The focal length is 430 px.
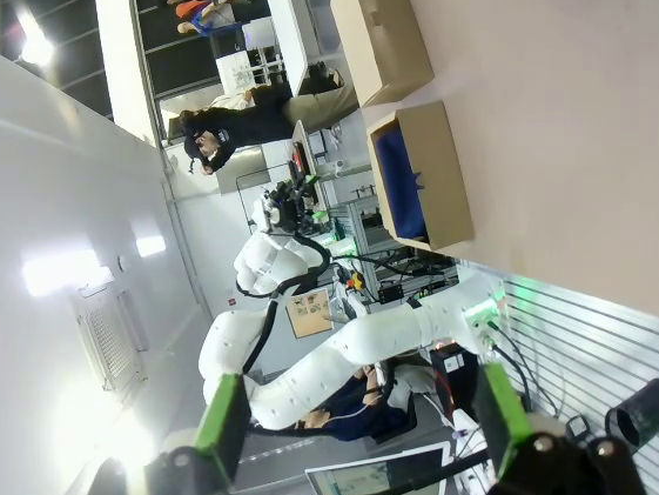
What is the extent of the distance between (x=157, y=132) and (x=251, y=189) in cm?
158.9

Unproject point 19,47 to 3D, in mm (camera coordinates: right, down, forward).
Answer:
(-3727, -2448, 3732)

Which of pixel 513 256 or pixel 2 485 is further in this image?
pixel 2 485

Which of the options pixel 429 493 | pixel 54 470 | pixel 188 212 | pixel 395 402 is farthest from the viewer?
pixel 188 212

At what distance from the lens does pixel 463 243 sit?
2.467 feet

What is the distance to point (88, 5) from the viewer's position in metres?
4.67

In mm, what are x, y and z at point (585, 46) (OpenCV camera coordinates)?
(247, -200, 329)

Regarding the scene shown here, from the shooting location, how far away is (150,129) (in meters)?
5.23

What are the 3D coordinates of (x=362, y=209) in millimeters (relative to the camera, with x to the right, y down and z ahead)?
(204, -235, 2630)

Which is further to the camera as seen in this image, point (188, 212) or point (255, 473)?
point (188, 212)

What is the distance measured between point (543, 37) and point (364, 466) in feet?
3.07

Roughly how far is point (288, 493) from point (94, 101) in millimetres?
5353

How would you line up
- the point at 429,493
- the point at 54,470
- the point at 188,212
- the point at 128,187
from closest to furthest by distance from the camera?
1. the point at 429,493
2. the point at 54,470
3. the point at 128,187
4. the point at 188,212

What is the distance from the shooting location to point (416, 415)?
297.2 cm

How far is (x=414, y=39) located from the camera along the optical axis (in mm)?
644

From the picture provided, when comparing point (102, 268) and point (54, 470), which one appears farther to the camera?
point (102, 268)

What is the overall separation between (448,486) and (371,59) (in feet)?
3.68

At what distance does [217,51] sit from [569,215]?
19.633ft

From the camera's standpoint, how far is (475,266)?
3.255 feet

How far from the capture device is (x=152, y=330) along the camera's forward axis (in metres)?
3.58

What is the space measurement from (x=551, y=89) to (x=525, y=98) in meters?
0.05

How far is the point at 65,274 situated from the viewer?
2391mm

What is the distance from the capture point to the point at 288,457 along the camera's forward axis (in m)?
4.00
